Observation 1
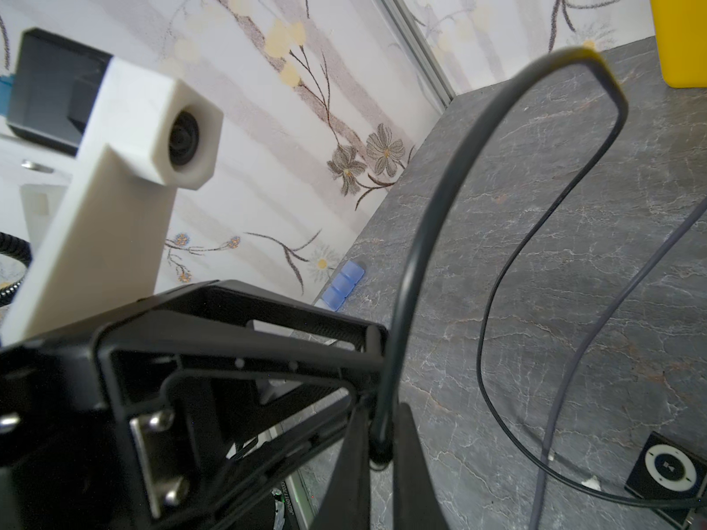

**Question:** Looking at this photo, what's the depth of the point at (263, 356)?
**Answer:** 8.9cm

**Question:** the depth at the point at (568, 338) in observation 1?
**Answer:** 24.8cm

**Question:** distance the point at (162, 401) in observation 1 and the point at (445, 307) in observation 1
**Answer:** 31.9cm

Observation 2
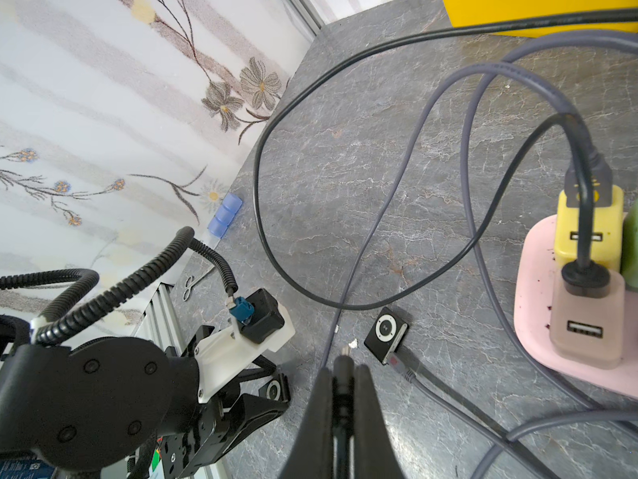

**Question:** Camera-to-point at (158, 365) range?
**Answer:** 17.0cm

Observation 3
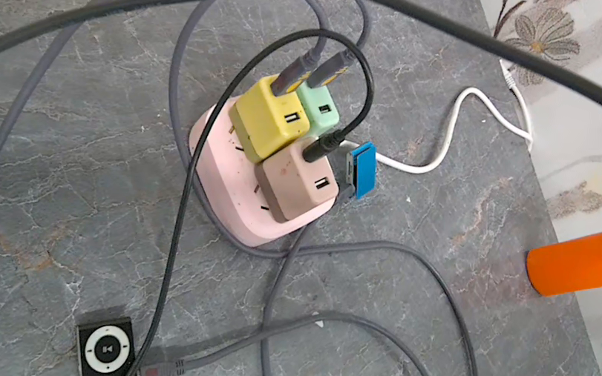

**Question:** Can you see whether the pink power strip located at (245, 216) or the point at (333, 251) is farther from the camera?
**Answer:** the point at (333, 251)

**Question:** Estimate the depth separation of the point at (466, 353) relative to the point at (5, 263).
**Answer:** 21.7cm

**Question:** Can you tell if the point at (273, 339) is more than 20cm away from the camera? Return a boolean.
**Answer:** true

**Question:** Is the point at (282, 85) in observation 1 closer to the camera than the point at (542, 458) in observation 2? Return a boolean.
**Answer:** false

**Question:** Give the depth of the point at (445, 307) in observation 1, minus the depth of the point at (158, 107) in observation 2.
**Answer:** -23.1cm

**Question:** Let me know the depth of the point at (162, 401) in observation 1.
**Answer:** 8.7cm

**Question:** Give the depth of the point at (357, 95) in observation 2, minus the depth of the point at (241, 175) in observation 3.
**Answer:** 11.2cm

